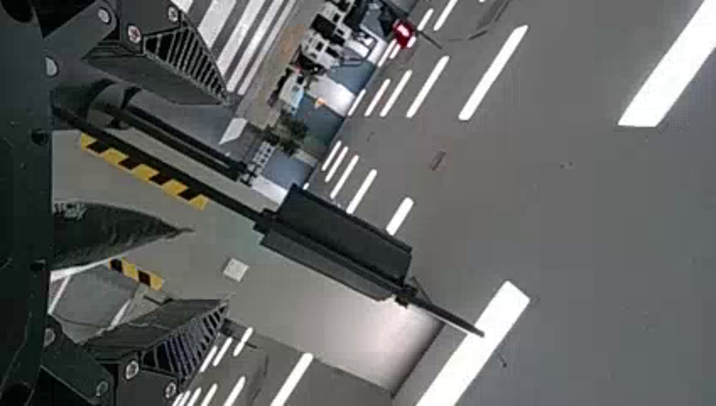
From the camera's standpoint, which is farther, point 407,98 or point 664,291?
point 407,98

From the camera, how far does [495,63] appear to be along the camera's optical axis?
4.25 m

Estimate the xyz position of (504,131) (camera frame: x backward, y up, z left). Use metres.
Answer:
(-3.337, 0.641, -1.327)

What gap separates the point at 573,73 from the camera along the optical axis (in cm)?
284.8

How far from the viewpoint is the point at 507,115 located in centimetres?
341.9

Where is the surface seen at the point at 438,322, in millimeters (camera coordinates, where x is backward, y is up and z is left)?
(-2631, -873, -571)

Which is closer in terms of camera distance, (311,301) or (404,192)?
(311,301)

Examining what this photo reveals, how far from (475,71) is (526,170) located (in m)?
2.45

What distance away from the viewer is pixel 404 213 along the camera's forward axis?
172.65 inches

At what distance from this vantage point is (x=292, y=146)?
1279.5 centimetres

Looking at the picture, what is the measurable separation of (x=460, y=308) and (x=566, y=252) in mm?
865

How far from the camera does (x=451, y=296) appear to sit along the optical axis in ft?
9.05

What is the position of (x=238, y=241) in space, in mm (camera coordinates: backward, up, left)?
(-2316, -253, 761)

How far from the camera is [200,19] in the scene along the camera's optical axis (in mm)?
2680

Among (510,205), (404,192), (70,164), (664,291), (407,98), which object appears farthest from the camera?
(407,98)

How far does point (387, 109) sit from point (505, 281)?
6.55m

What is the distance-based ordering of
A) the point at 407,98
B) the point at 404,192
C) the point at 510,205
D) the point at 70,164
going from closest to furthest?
the point at 70,164 < the point at 510,205 < the point at 404,192 < the point at 407,98

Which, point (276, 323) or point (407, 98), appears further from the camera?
point (407, 98)

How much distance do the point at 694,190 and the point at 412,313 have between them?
1.70 metres

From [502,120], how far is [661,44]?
1.35 m

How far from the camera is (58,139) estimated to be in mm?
2034

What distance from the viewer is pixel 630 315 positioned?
1576 mm

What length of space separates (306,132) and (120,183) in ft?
35.47
